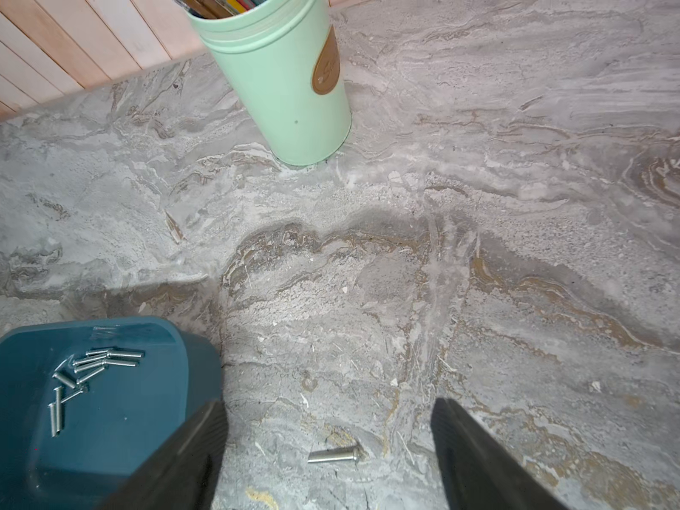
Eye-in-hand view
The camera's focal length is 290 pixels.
the spot at pixel (x=19, y=322) depth - 37 centimetres
the spot at pixel (x=378, y=35) depth - 37 centimetres
the spot at pixel (x=260, y=249) depth - 32 centimetres
the spot at pixel (x=576, y=434) depth - 21 centimetres
the spot at pixel (x=555, y=242) depth - 25 centimetres
the spot at pixel (x=171, y=32) depth - 45 centimetres
the spot at pixel (x=15, y=46) depth estimate - 46 centimetres
the spot at pixel (x=19, y=322)–the spot at pixel (x=171, y=32) distance - 45 centimetres
